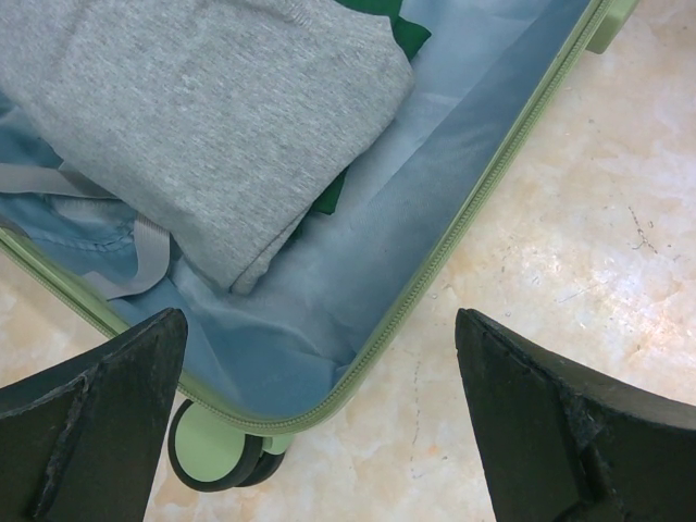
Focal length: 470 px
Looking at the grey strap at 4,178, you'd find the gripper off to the right in this shot.
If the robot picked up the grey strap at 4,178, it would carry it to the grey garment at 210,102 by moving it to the right in the frame.
